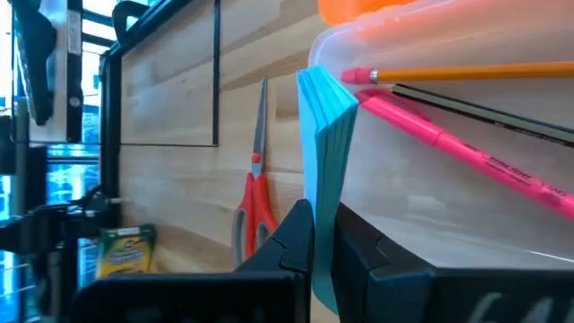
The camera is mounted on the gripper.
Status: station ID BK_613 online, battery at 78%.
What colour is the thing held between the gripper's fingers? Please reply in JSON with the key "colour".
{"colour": "light blue"}

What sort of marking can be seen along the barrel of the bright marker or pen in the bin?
It has small dark printed lettering along its side.

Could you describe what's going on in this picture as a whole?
A black gripper is holding a folded light blue item above a wooden tabletop. Beside it is a translucent plastic bin with a pencil and a pink pen or marker in it, and a pair of scissors lies on the table. Part of another robot-like device and a small yellow and green box are off to the left.

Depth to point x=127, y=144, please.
Approximately 59.8 centimetres.

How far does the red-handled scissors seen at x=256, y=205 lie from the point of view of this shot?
Approximately 28.6 centimetres.

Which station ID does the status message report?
BK_613

